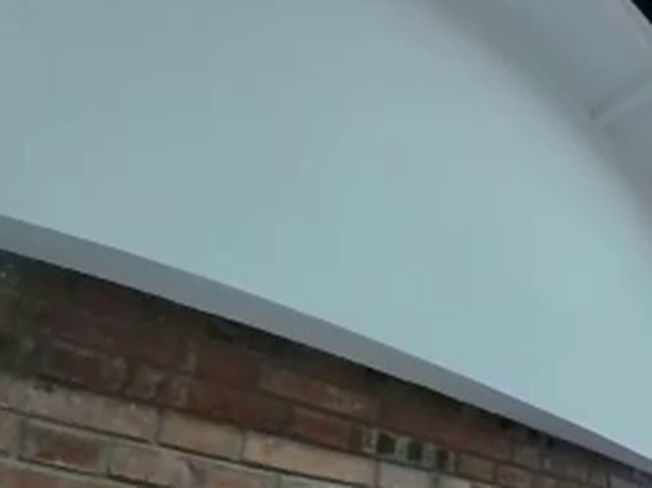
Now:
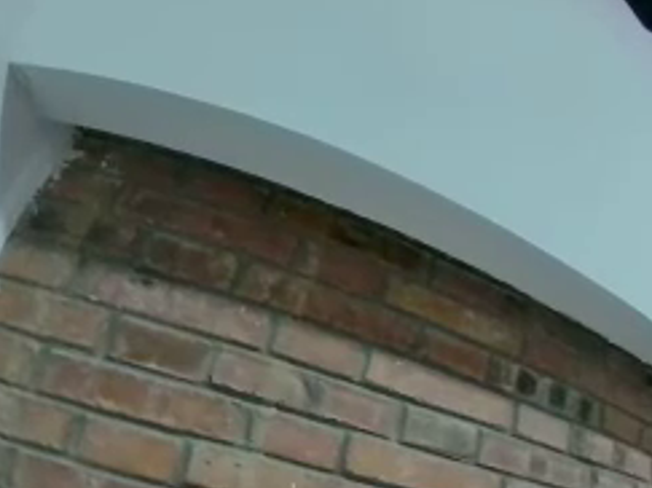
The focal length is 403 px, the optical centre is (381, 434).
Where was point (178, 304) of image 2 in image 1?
[77, 406]
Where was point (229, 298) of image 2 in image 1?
[121, 398]
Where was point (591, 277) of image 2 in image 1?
[429, 358]
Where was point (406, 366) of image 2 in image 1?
[277, 442]
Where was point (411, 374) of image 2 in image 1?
[283, 449]
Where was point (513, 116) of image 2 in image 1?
[363, 218]
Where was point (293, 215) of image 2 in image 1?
[173, 317]
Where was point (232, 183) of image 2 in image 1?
[118, 290]
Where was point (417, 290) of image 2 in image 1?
[284, 375]
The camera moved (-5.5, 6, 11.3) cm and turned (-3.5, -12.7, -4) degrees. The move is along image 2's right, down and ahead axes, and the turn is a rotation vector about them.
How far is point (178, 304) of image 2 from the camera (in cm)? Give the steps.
In image 1: (77, 406)
Lens distortion: too large to triangulate
Estimated depth ≈ 43.1 cm
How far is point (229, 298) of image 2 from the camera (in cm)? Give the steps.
In image 1: (121, 398)
Lens distortion: too large to triangulate
Estimated depth ≈ 45.3 cm
